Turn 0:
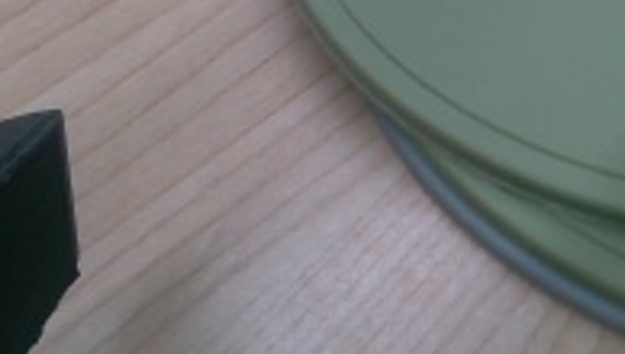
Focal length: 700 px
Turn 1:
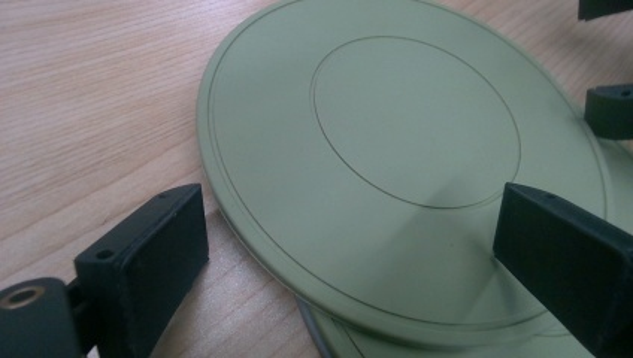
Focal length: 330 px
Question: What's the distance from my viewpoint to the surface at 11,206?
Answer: 0.094 m

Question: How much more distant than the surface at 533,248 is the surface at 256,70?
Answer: 0.034 m

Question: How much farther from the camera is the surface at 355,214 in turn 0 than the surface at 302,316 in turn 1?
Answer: 0.026 m

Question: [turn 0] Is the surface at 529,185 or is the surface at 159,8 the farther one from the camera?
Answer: the surface at 159,8

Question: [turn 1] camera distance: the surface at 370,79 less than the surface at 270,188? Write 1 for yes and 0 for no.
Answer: 0

